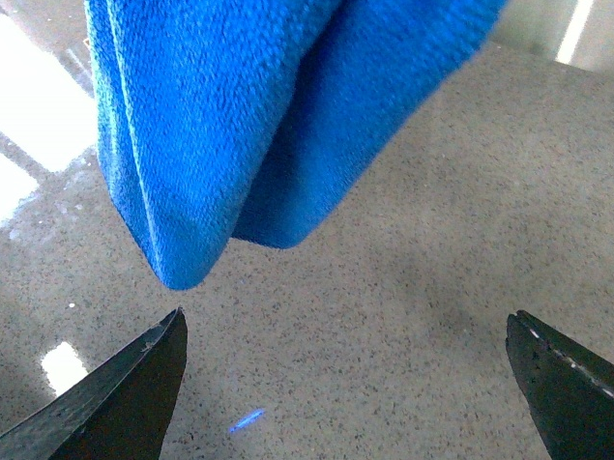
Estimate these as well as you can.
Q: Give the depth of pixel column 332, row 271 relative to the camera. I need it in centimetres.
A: In this image, the depth of pixel column 332, row 271 is roughly 35.7 cm.
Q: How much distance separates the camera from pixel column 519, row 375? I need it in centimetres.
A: The camera sees pixel column 519, row 375 at a depth of 9.2 cm.
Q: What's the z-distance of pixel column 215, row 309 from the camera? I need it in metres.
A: Pixel column 215, row 309 lies at roughly 0.359 m from the camera.
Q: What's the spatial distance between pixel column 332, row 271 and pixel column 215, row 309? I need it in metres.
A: Pixel column 332, row 271 and pixel column 215, row 309 are 0.115 m apart.
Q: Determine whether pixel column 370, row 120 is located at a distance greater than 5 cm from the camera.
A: Yes.
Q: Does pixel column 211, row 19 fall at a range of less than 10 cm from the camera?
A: Yes.
